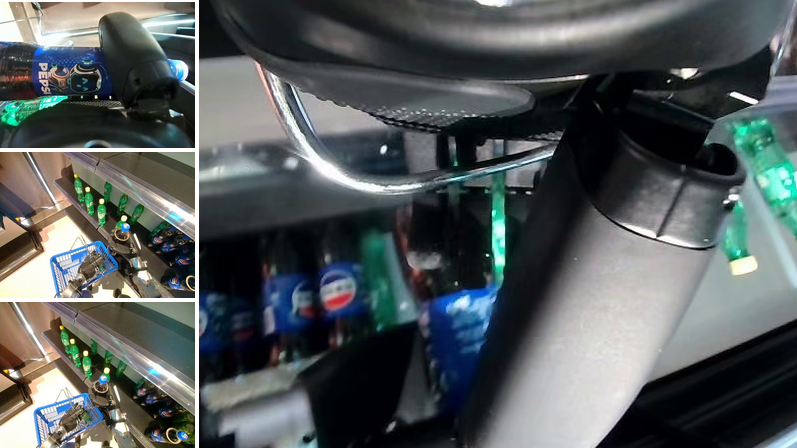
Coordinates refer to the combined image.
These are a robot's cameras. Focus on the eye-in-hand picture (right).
Operator: Of pixel (735, 142) and pixel (232, 387), which is a longer way from the camera?
(A) pixel (232, 387)
(B) pixel (735, 142)
Robot: (B) pixel (735, 142)
Operator: What's the range from the camera to pixel (288, 182)?
(A) 30.6 cm
(B) 64.5 cm
Robot: (A) 30.6 cm
Operator: I need the actual distance from pixel (336, 336) to pixel (302, 192), not the on-screen one.
(A) 17.9 cm
(B) 26.0 cm
Robot: (A) 17.9 cm
Operator: Please tell me the depth of pixel (312, 181) as seen from the camera.
(A) 300.9 cm
(B) 67.0 cm
(C) 31.6 cm
(D) 142.0 cm
Robot: (C) 31.6 cm
Operator: What is the direct line distance between pixel (288, 182) and pixel (312, 181)? Use cm.
Robot: 1.9 cm
